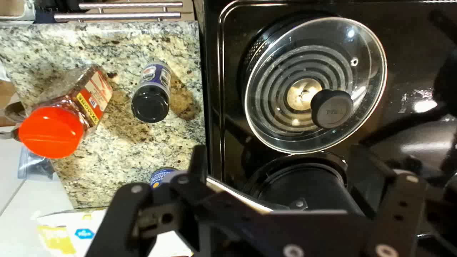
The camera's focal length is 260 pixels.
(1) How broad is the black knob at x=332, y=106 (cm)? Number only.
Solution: 5
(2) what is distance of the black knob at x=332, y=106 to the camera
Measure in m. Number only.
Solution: 0.32
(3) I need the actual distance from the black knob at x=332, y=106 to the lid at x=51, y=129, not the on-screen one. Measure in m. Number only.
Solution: 0.31
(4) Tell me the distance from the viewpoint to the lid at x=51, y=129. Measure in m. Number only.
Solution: 0.27
